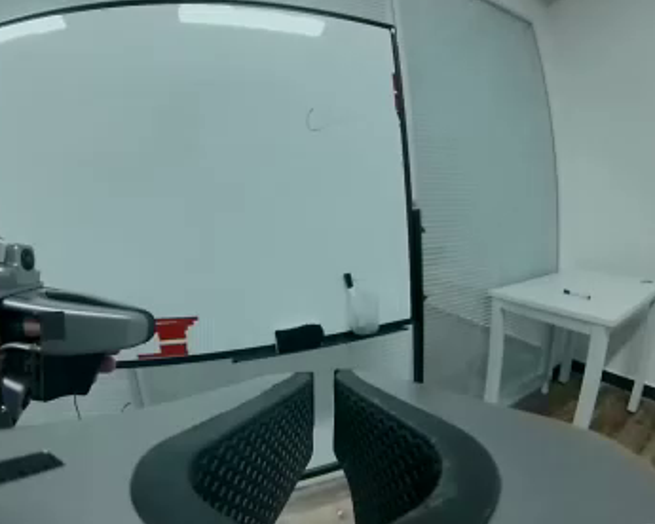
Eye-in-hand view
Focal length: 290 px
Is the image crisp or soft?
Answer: Somewhat soft and low-resolution
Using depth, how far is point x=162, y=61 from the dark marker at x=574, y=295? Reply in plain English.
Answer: Going straight from point x=162, y=61 to the dark marker at x=574, y=295 covers 66 inches.
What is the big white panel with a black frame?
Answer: A whiteboard
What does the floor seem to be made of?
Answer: Brown wood or wood-look planks
